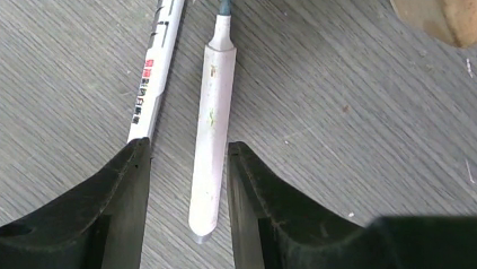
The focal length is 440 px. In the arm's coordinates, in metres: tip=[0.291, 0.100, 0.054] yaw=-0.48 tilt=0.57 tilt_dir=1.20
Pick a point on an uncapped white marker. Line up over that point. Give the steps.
Uncapped white marker: at (208, 126)
Going straight down, the gripper lands at: (195, 109)
Gap right in the image: about 0.005 m
Gap up in the image: about -0.006 m
Image right, in the arm's axes = (cos(yaw), sin(yaw)) = (cos(-0.48), sin(-0.48)) = (0.887, -0.462)
Image up, in the arm's axes = (-sin(yaw), cos(yaw)) = (0.462, 0.887)
Move = gap right * image right + gap up * image up = 0.005 * (0.887, -0.462) + (-0.006) * (0.462, 0.887) = (0.002, -0.008) m
Target = tip + move = (0.291, 0.100) + (0.002, -0.008) = (0.293, 0.092) m
Length of the move = sqrt(0.002^2 + (-0.008)^2) = 0.008 m
Already lined up (within 0.02 m)? 0.008 < 0.02, so yes
